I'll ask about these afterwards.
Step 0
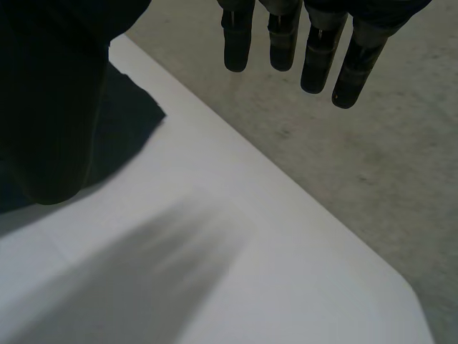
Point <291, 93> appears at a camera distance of 64 centimeters.
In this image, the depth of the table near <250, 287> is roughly 30 centimeters.
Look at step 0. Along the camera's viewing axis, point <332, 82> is 60 centimeters out.
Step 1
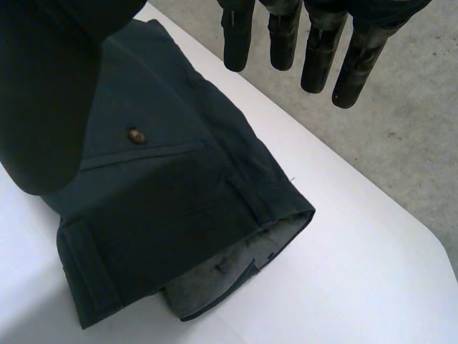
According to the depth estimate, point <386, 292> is 35 centimeters from the camera.
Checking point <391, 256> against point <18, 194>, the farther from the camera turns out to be point <391, 256>.
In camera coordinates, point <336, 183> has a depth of 52 centimeters.
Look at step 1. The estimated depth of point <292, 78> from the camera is 65 centimeters.
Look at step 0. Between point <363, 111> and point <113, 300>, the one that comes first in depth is point <113, 300>.
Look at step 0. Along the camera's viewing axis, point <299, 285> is 36 centimeters out.
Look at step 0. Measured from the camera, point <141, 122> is 43 centimeters away.
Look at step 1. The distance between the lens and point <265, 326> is 23 centimeters.
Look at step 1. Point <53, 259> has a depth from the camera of 18 centimeters.
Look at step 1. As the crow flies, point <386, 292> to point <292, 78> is 47 centimeters.
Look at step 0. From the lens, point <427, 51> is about 53 centimeters away.
